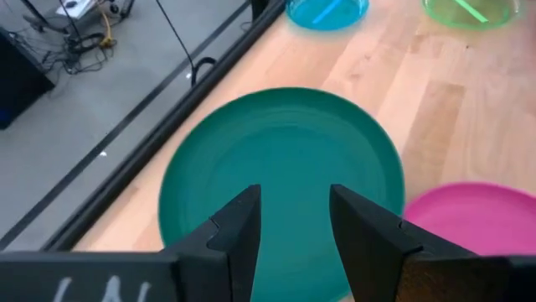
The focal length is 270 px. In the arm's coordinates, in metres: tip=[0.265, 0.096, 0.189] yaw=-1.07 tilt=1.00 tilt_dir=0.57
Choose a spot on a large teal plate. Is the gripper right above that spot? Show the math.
Large teal plate: at (285, 159)
Spot straight below the gripper: (301, 287)
Gap right in the image ≈ -0.011 m
Gap up in the image ≈ 0.145 m
Image right, in the arm's axes = (cos(yaw), sin(yaw)) = (cos(-1.07), sin(-1.07)) = (0.480, -0.877)
Image up, in the arm's axes = (-sin(yaw), cos(yaw)) = (0.877, 0.480)
Move = gap right × image right + gap up × image up = -0.011 × (0.480, -0.877) + 0.145 × (0.877, 0.480) = (0.122, 0.079) m
Goal = tip + move = (0.265, 0.096) + (0.122, 0.079) = (0.387, 0.175) m
Length of the move = √(0.122² + 0.079²) = 0.145 m
Lined up (within 0.02 m)? 0.145 ≥ 0.02, so no
